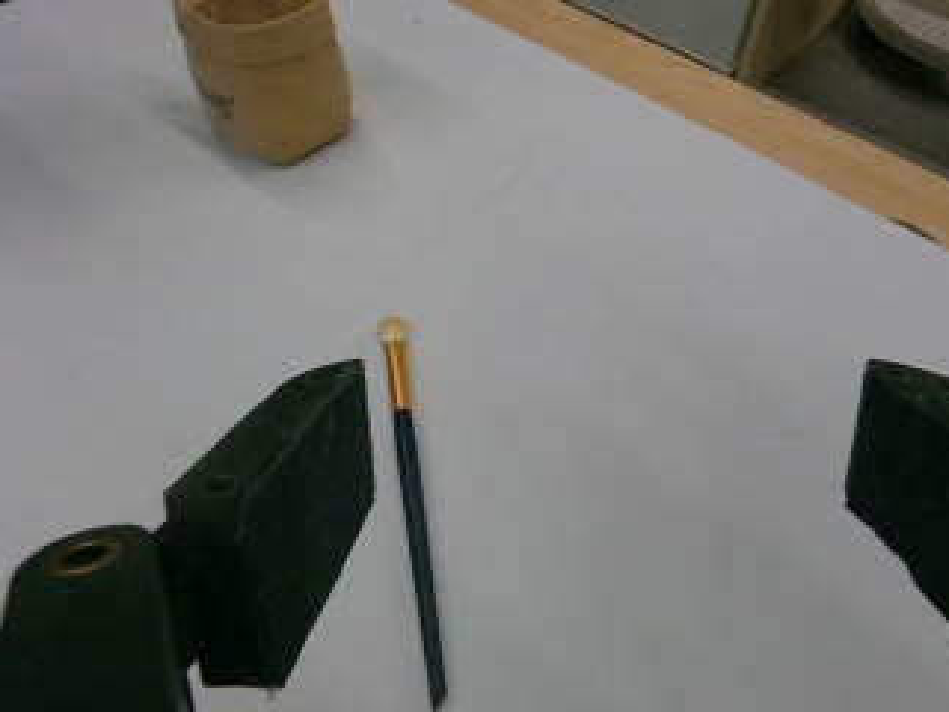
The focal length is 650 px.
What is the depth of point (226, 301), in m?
0.290
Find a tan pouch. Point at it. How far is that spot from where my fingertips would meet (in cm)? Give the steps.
Where the fingertips would meet: at (604, 393), depth ≈ 11.2 cm
Tan pouch: at (259, 43), depth ≈ 29.3 cm
Forward = object depth − fingertip depth = 29.3 − 11.2 = 18.1 cm
Right of the fingertips ≈ -14.3 cm
Down from the fingertips ≈ -14.9 cm
Distance = √(forward² + right² + down²) = √(18.1² + (-14.3)² + (-14.9)²) = 27.5 cm
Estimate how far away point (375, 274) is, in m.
0.305
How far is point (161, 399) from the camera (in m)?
0.257
